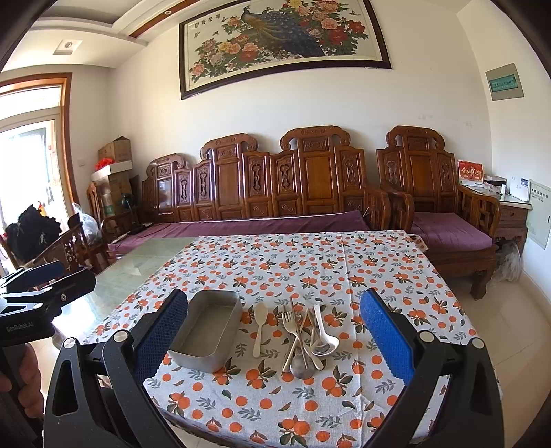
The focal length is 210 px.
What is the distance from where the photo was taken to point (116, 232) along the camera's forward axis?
1.551 m

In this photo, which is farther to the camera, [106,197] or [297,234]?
[106,197]

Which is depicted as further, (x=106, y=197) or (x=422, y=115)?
(x=106, y=197)

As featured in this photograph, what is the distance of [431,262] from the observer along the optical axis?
0.842 m

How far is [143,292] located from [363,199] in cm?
142.2

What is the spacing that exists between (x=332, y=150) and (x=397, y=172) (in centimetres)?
51.0

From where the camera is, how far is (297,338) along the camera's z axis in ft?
1.268

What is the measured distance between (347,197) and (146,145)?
2.018 metres

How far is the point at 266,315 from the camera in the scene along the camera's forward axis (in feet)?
1.531

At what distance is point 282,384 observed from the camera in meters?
0.301

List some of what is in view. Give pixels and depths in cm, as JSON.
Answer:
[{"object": "lone cream plastic spoon", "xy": [260, 321], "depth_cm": 45.8}, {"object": "grey rectangular metal tin", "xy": [206, 332], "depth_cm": 43.7}]

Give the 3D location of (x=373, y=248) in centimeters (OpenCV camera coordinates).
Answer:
(36.2, 5.7, 71.6)

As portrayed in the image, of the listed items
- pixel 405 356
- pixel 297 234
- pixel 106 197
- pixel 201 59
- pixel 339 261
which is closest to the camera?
pixel 405 356

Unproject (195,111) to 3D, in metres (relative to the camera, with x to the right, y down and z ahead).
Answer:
(-0.700, -1.076, 1.579)

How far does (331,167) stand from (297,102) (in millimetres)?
570

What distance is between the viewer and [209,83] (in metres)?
1.444

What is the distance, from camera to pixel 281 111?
1.447m

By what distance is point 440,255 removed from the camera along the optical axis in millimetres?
816
